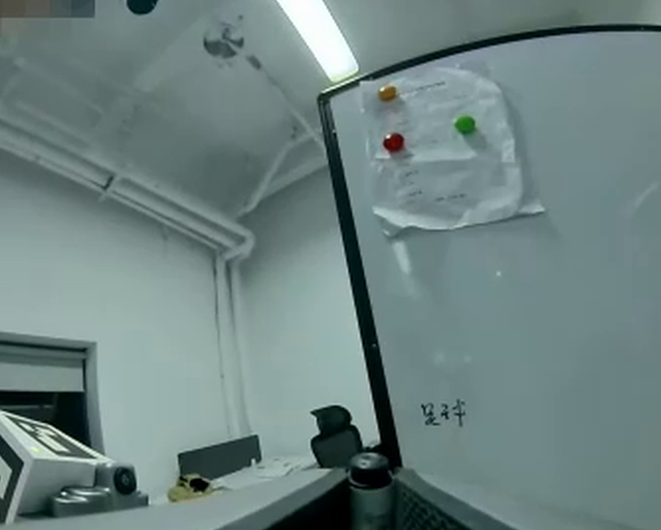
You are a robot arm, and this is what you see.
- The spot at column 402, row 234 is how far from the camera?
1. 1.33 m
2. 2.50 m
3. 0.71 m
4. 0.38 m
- 4. 0.38 m
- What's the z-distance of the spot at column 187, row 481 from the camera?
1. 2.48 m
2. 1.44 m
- 2. 1.44 m
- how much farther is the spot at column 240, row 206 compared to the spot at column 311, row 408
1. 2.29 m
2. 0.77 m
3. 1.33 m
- 2. 0.77 m
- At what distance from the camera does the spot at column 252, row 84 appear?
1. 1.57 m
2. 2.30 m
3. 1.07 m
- 2. 2.30 m
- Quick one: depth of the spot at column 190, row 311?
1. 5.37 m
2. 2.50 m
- 2. 2.50 m
